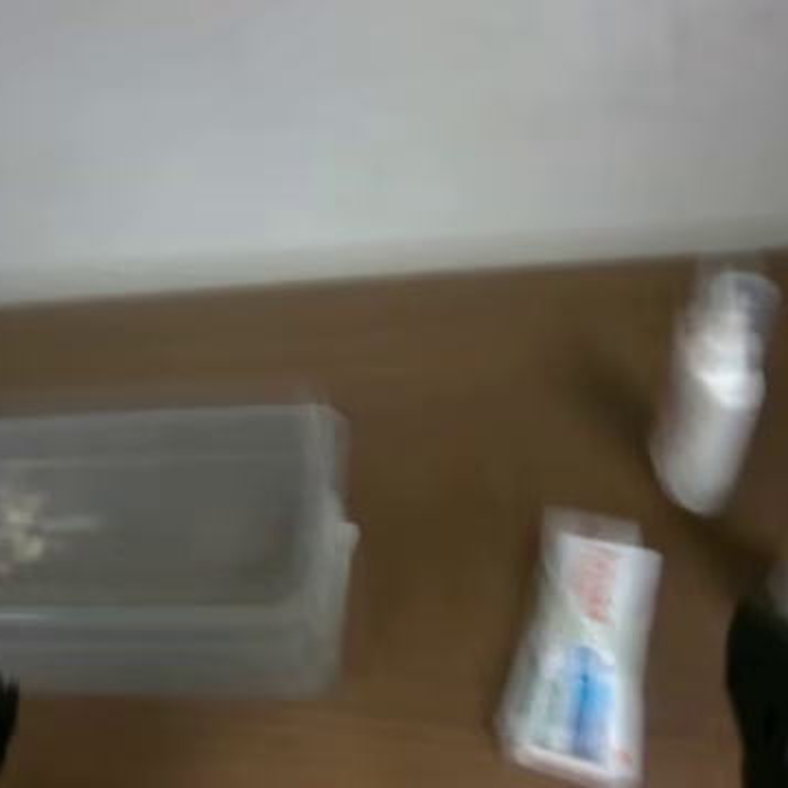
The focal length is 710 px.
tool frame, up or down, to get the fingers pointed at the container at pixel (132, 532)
down

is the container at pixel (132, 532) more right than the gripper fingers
no

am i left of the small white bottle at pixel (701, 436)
yes

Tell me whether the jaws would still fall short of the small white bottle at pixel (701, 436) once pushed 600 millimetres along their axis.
no

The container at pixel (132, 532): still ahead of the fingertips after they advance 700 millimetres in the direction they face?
no

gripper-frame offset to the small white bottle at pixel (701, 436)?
right 198 millimetres / down 108 millimetres / forward 264 millimetres

